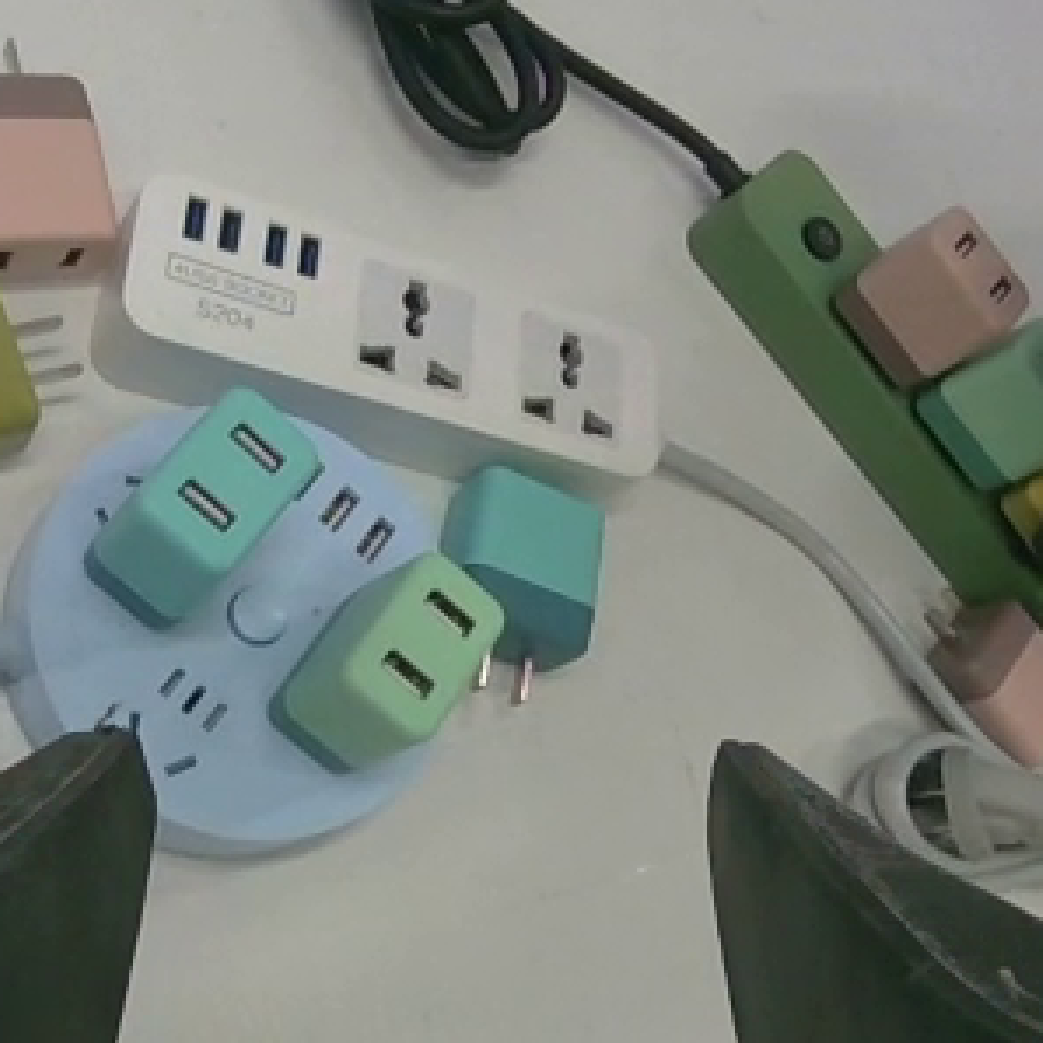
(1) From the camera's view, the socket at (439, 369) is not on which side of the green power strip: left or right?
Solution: right
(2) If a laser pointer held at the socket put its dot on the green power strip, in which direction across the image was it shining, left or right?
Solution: right
